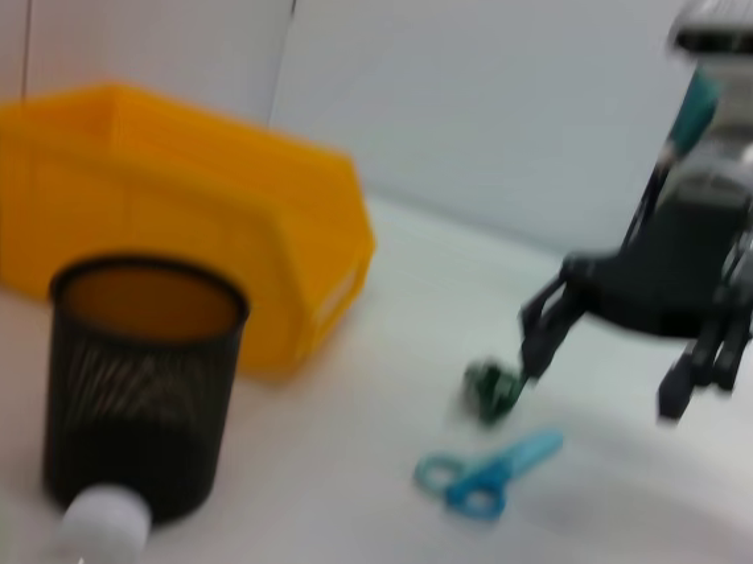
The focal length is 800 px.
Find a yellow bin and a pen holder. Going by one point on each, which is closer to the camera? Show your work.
Yellow bin: at (112, 168), depth ≈ 45.2 cm
Pen holder: at (145, 341), depth ≈ 31.1 cm
Depths: 31.1 < 45.2
Closer to the camera: pen holder
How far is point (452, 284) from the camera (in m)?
0.70
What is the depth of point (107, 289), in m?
0.38
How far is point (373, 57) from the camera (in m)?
0.83
